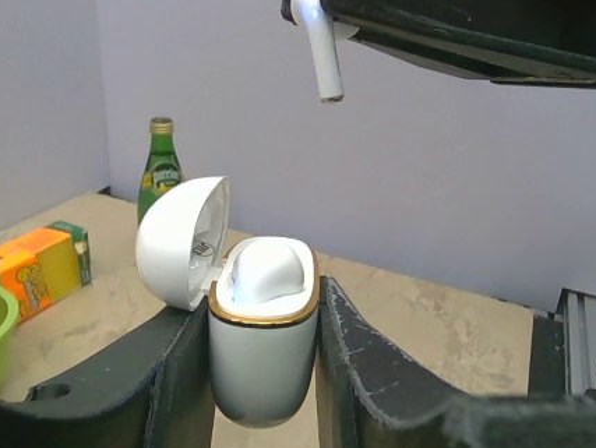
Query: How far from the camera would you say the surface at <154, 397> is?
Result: Approximately 7.4 cm
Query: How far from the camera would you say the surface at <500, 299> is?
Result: Approximately 72.9 cm
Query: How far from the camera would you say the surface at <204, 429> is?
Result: Approximately 11.1 cm
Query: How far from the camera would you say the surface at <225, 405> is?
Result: Approximately 11.0 cm
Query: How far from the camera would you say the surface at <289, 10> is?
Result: Approximately 13.6 cm
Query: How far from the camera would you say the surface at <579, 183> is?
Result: Approximately 63.3 cm
